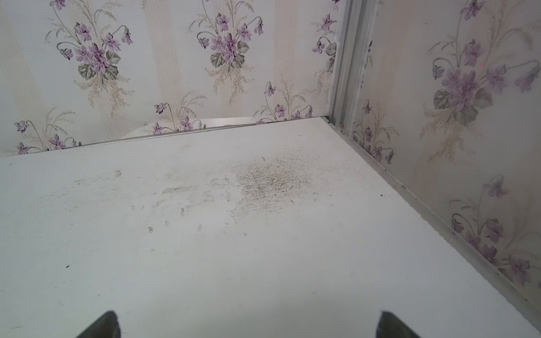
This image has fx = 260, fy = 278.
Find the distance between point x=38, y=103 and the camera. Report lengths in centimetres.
41.2 centimetres
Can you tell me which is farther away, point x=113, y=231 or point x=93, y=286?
point x=113, y=231
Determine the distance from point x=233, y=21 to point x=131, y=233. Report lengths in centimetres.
38.2 centimetres
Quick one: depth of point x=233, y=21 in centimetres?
46.6 centimetres
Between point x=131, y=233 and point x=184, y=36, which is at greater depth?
point x=184, y=36
